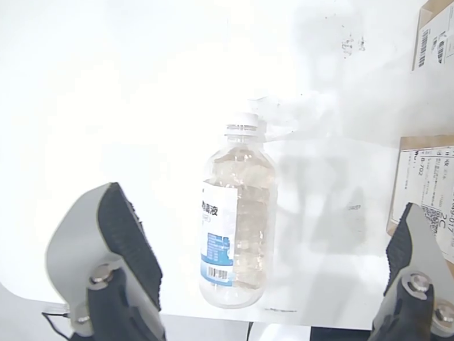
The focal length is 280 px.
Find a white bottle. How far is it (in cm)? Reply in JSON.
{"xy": [240, 186], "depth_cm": 23.6}
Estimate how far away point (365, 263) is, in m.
0.312
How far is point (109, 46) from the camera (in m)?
0.277
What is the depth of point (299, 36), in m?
0.274
